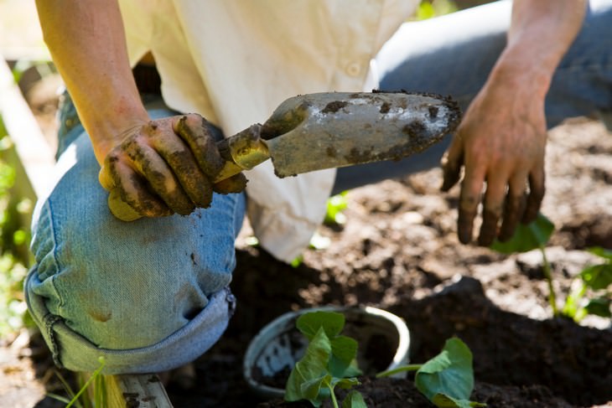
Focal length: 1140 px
Q1. Which is the more faraway one, the white plastic pot or the garden trowel?
[a] the white plastic pot
[b] the garden trowel
A1. [a]

Q2. Quick check: how far is the white plastic pot at column 293, row 344 from the garden trowel at column 333, row 134?
[a] 90.4 cm
[b] 36.6 cm
[c] 23.3 cm
[d] 57.5 cm
A2. [b]

Q3. How far does the garden trowel extend at its longest?
[a] 53.3 cm
[b] 25.8 cm
A3. [b]

